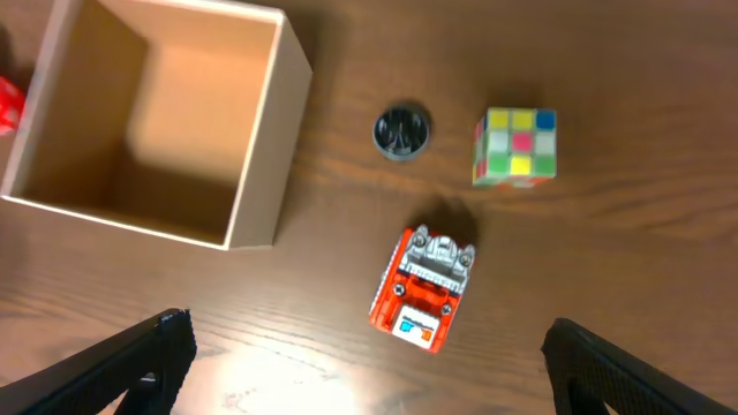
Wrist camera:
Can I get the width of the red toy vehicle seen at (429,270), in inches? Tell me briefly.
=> The red toy vehicle seen at (429,270) has a width of 2.6 in.
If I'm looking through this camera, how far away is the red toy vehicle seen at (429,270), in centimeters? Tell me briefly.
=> The red toy vehicle seen at (429,270) appears at a camera distance of 29.5 cm.
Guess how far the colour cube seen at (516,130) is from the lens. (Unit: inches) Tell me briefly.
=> In this image, the depth of the colour cube seen at (516,130) is roughly 12.0 in.
